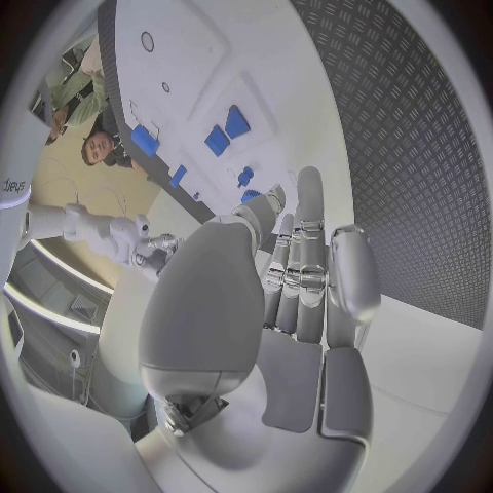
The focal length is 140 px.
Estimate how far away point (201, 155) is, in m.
0.199
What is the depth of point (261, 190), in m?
0.196
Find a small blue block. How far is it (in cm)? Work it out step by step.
Location: (218, 141)
Opposite edges: (209, 133), (224, 148)
Size in pixels = √((224 - 209)² + (148 - 133)²) = 21 px
Actual size ≈ 2.0 cm
Depth = focal length · actual size / size in pixels = 140 · 2.0 / 21 = 13.3 cm
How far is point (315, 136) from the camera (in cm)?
9.2
